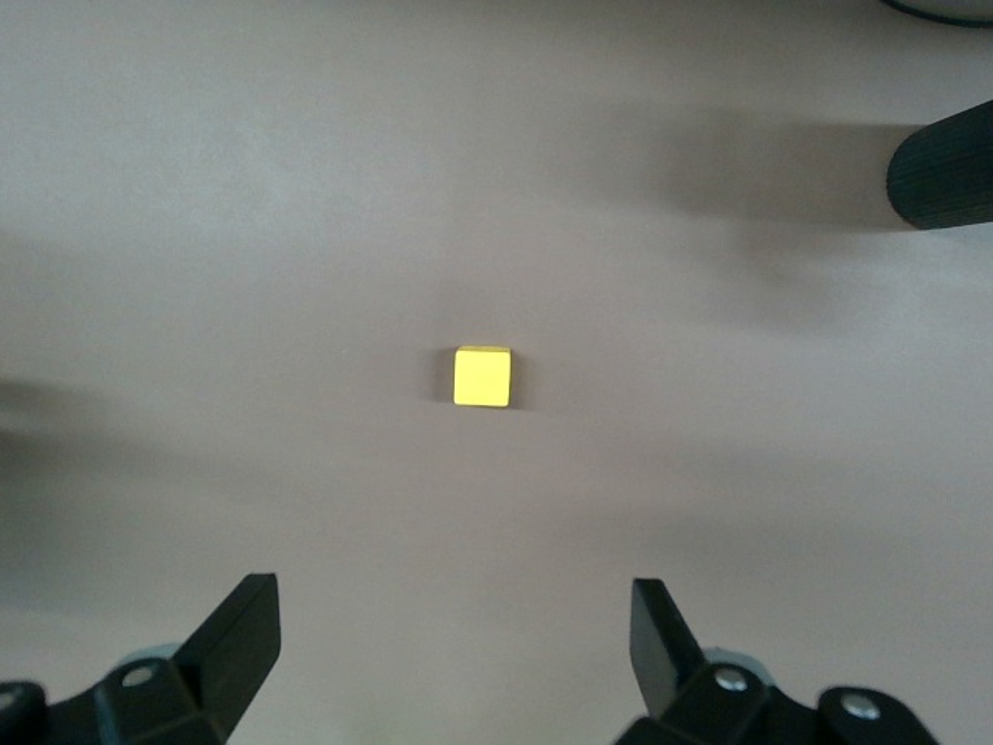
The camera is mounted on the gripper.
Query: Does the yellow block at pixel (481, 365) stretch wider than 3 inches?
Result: No.
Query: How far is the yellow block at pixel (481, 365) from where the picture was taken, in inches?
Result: 21.3
